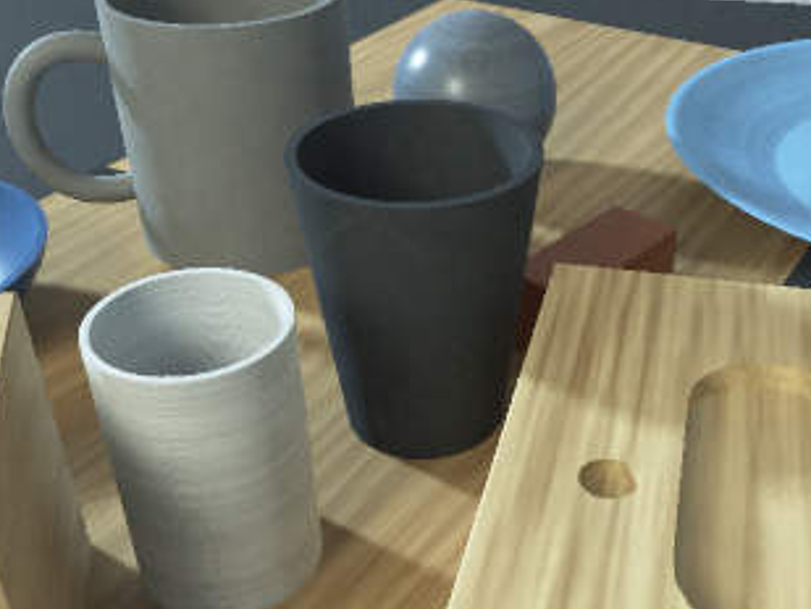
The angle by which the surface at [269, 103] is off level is 90°.
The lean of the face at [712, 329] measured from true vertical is 90°.
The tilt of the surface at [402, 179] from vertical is 7°.
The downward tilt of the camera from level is 32°.
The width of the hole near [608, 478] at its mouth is 0.013 meters.
